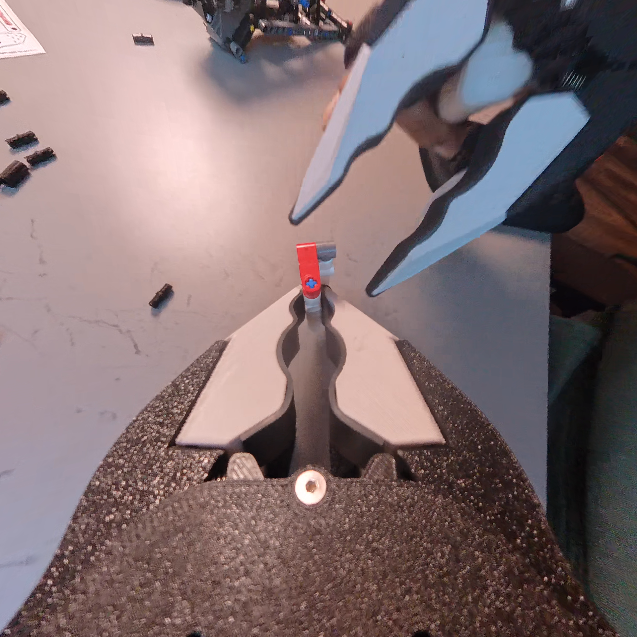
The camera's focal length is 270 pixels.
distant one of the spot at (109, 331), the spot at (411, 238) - The spot at (109, 331).
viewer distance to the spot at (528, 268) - 25.1 centimeters.
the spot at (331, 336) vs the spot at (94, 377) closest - The spot at (331, 336).
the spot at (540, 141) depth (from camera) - 10.2 centimeters.
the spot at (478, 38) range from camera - 9.3 centimeters.
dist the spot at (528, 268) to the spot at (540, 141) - 18.8 centimeters.
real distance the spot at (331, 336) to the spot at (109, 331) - 12.6 centimeters.
